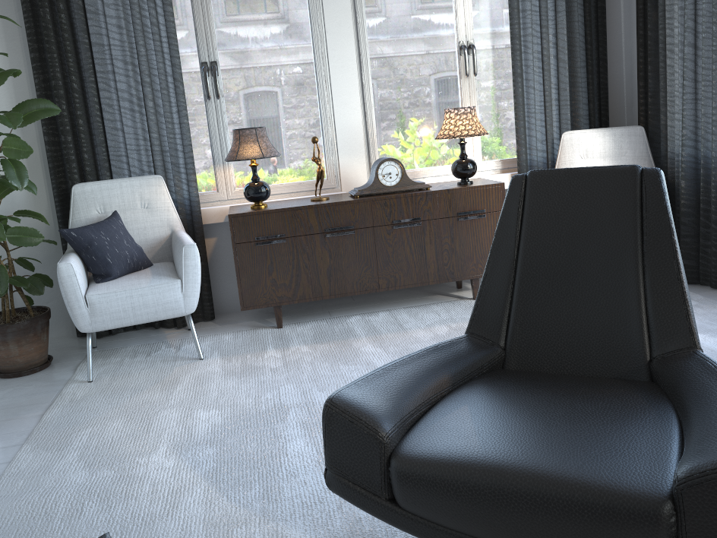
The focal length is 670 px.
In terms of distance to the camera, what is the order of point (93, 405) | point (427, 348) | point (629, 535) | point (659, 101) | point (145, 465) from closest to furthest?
point (629, 535) → point (427, 348) → point (145, 465) → point (93, 405) → point (659, 101)

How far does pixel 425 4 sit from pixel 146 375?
2.43m

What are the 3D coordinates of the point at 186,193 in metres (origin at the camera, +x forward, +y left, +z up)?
(3.55, 0.91, 0.40)

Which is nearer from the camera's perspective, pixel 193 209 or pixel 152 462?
pixel 152 462

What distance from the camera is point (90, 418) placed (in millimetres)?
2533

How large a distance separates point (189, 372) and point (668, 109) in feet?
8.99

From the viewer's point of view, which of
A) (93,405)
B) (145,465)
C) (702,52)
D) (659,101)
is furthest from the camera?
(659,101)

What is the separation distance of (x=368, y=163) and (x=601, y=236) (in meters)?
2.29

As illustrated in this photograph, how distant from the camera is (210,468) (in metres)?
2.06

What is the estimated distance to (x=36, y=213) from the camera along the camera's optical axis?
3.16 meters

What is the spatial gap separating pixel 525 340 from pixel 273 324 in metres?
2.03

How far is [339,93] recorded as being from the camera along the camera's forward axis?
3678 mm

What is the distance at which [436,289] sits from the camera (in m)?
3.88

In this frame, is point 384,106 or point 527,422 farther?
point 384,106

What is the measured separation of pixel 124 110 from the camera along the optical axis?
3.39m

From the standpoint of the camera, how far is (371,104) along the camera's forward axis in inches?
146

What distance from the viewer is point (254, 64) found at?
142 inches

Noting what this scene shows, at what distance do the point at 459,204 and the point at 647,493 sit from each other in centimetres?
241

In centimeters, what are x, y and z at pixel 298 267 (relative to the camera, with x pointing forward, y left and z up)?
(333, 30, 1)

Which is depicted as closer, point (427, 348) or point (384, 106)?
point (427, 348)

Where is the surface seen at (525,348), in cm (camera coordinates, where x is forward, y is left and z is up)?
(168, -42, -20)

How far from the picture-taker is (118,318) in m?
2.92

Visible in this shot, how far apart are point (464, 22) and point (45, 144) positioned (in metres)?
2.32
